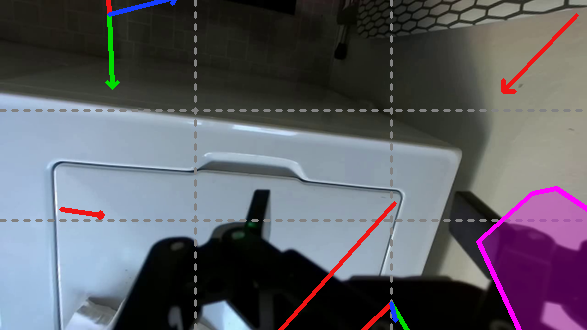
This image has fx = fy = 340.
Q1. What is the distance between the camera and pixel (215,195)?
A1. 0.496m, roughly.

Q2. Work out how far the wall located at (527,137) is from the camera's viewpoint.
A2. The wall located at (527,137) sits about 0.470m away.

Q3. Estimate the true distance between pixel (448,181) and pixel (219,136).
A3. approx 0.377m

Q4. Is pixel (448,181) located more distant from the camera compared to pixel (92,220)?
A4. yep

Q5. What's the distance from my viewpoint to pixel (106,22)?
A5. 1.076m or so.

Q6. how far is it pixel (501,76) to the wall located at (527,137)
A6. Just about 0.112m.

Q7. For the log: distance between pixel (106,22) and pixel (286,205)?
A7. Estimated: 0.963m.

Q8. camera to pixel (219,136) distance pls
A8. Looks like 0.468m.

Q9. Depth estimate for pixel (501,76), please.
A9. Roughly 0.522m from the viewpoint.

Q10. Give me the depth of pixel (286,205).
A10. Roughly 0.522m from the viewpoint.

